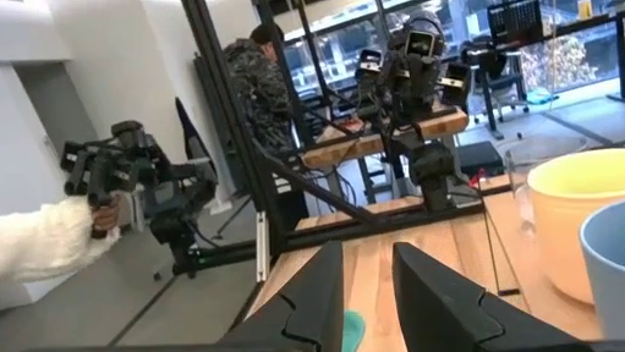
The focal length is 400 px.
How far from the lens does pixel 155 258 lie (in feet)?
12.57

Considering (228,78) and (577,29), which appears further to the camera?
(577,29)

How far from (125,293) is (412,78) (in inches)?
129.53

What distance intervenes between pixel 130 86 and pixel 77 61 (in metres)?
0.61

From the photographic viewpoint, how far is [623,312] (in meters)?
0.15

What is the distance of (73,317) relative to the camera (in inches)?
122.16

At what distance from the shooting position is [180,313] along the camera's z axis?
2.63 meters

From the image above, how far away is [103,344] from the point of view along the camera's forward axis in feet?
8.43

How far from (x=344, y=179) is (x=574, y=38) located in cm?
373.0

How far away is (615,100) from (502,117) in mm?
1139

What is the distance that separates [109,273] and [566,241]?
424.3 cm

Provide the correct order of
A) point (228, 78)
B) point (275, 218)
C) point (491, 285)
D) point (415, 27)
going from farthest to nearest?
point (275, 218) → point (228, 78) → point (415, 27) → point (491, 285)

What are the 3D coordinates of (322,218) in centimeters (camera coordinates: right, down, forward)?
(2.6, 10.8, 102.3)

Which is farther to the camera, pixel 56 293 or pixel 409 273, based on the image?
pixel 56 293

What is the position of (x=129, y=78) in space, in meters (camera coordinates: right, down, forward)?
(-1.951, -1.036, 4.421)

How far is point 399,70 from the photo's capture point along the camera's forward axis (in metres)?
0.62

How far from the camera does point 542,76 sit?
14.217 feet

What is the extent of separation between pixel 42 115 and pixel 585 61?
18.830 ft

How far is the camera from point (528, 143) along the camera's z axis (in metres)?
3.60

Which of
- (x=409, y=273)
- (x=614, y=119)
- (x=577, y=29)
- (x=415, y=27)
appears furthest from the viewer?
(x=577, y=29)

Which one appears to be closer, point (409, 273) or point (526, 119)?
point (409, 273)

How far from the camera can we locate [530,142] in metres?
3.63

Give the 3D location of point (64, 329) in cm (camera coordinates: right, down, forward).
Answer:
(-179.7, 111.6, 296.3)
